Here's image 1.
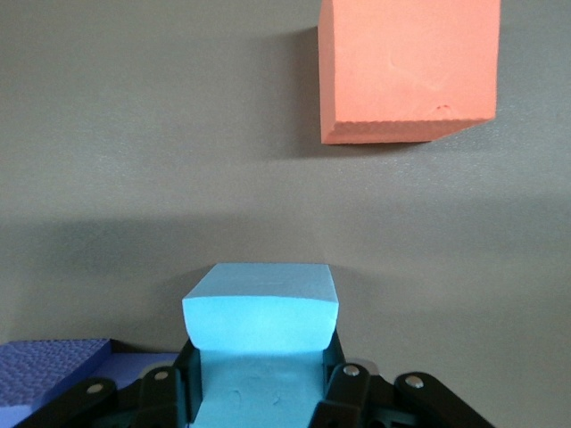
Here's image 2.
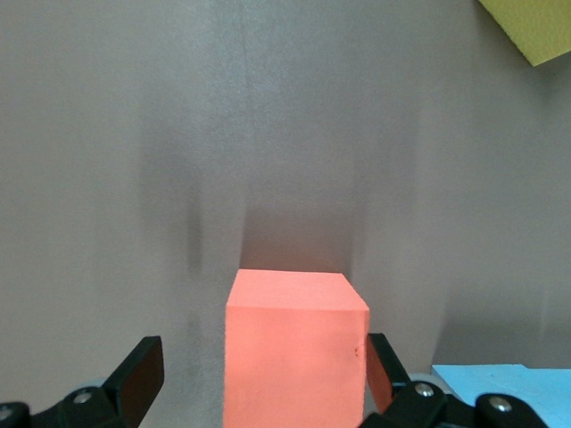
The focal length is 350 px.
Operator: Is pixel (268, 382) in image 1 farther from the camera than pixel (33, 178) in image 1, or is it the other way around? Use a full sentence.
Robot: Checking pixel (268, 382) in image 1 against pixel (33, 178) in image 1, the farther from the camera turns out to be pixel (33, 178) in image 1.
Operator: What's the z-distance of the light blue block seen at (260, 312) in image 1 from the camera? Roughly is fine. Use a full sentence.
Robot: The depth of the light blue block seen at (260, 312) in image 1 is 13 cm.
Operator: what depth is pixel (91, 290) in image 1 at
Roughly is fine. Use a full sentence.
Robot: Pixel (91, 290) in image 1 appears at a camera distance of 19 cm.
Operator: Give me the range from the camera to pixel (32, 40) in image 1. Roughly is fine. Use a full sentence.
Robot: The picture puts pixel (32, 40) in image 1 at a depth of 18 cm.
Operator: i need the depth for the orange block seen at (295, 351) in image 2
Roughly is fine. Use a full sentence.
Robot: The z-distance from the camera to the orange block seen at (295, 351) in image 2 is 15 cm.
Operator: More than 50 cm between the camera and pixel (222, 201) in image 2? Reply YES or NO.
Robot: NO
